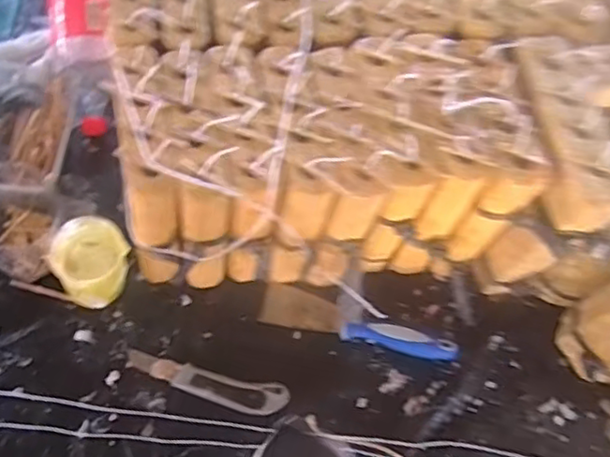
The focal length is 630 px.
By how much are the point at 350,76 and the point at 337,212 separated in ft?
0.422

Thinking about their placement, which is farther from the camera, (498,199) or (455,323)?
(455,323)

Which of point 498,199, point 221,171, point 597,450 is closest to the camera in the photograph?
point 221,171

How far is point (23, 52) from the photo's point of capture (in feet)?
2.580

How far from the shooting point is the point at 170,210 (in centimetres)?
56.4

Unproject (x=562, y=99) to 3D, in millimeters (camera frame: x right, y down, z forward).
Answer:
(224, -113, 615)

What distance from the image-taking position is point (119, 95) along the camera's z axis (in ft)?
1.858

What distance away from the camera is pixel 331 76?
601mm

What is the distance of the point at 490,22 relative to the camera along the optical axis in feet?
2.145

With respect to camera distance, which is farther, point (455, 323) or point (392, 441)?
point (455, 323)

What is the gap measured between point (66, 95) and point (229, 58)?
0.808 ft

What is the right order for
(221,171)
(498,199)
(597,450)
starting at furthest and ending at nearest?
(597,450), (498,199), (221,171)

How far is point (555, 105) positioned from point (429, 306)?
0.840 ft

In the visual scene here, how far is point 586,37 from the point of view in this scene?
66.0cm

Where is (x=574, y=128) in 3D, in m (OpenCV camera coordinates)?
(0.230, -0.085, 0.602)

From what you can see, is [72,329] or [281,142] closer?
[281,142]

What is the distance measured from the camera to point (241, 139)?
1.856 feet

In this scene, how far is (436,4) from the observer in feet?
2.146

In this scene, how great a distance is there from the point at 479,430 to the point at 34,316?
1.663 ft

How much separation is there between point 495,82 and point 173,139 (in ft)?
0.989

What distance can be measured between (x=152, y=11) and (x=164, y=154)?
165mm

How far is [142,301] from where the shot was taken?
69.5cm

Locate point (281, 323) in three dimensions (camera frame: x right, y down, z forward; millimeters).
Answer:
(-30, 109, 710)
